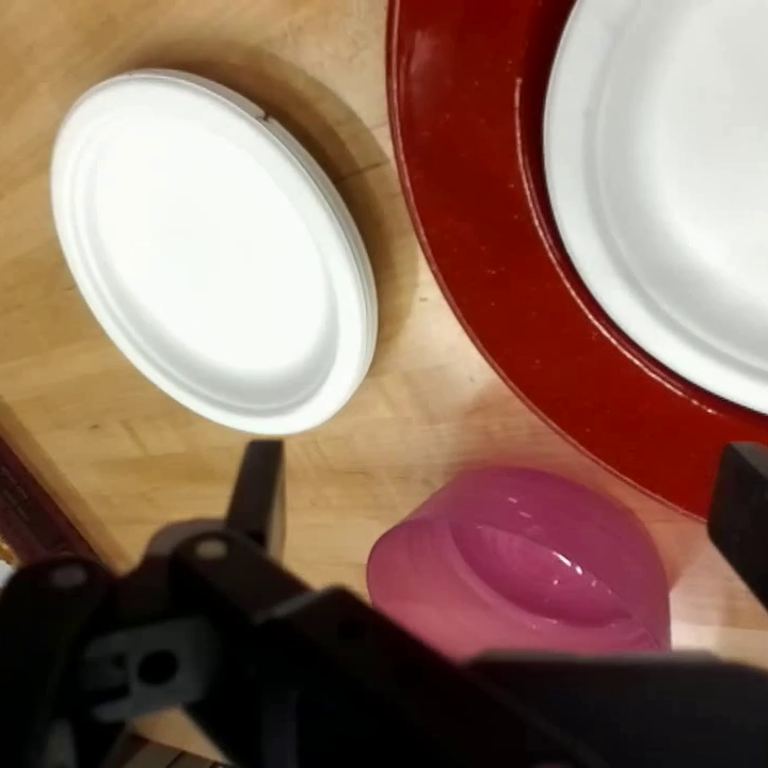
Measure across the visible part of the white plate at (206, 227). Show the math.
Actual size ≈ 14.6 cm
Edge pixels: (86, 94), (340, 406)
Apparent size = √((340 - 86)² + (406 - 94)²) = 402 px
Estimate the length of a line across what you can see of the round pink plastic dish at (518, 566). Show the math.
Actual size ≈ 10.8 cm
Edge pixels: (367, 566), (658, 557)
Apparent size = √((658 - 367)² + (566 - 557)²) = 291 px
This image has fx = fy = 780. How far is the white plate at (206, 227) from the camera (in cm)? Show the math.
Depth = focal length · actual size / apparent size = 780 · 14.6 / 402 = 28.3 cm
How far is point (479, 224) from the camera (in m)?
0.226
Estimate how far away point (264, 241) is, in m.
0.291
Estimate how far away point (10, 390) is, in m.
0.487
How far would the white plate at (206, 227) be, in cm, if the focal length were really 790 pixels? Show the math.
Depth = focal length · actual size / apparent size = 790 · 14.6 / 402 = 28.7 cm
